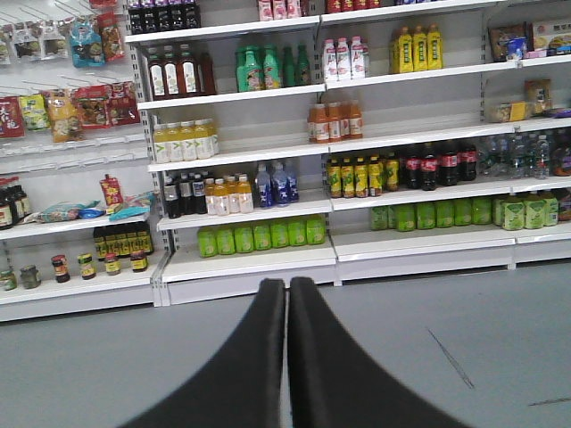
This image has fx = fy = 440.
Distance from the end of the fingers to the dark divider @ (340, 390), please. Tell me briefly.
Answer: It measures 53 mm.
